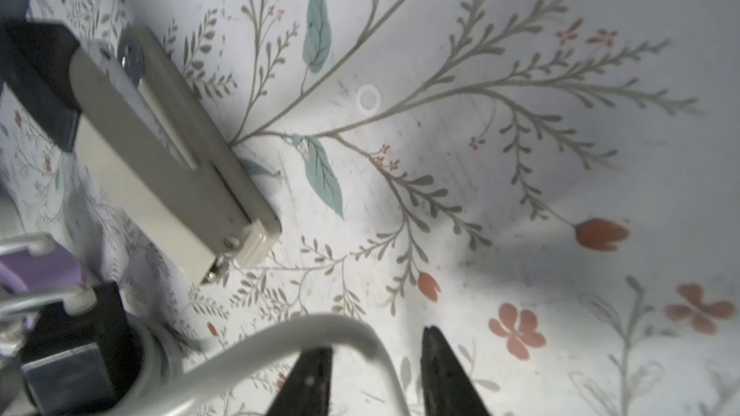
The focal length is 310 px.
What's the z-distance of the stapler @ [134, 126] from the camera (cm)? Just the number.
13.7
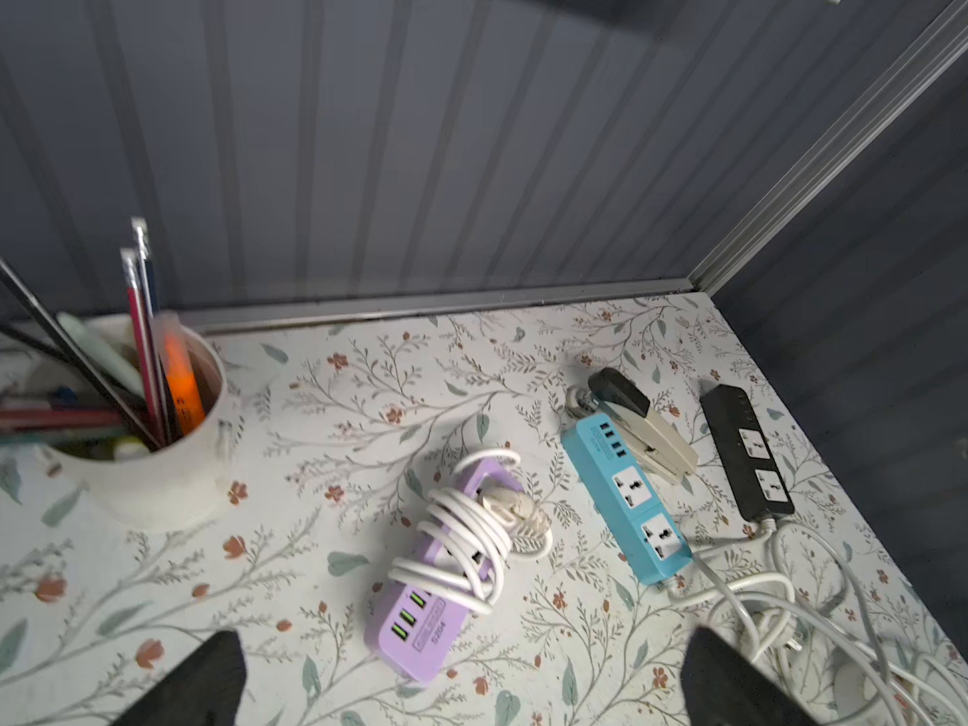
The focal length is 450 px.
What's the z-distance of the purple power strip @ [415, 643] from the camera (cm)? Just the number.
29.4
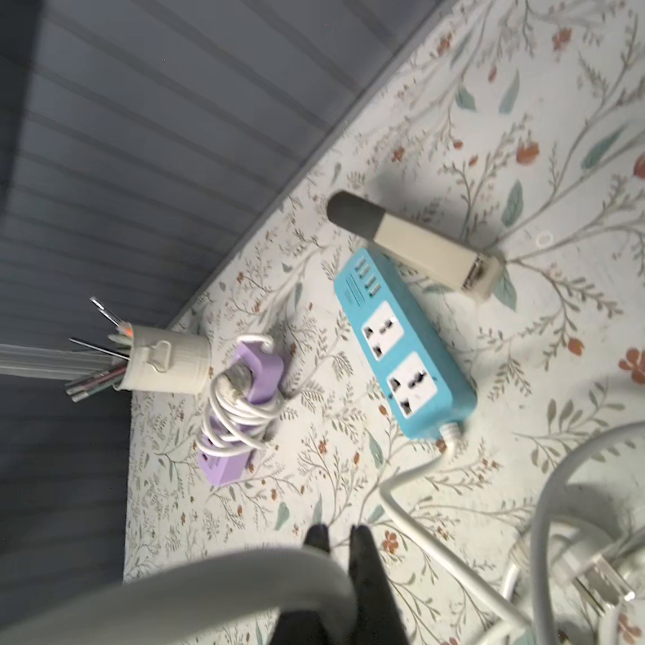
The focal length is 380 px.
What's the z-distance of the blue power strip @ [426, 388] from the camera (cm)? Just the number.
26.4
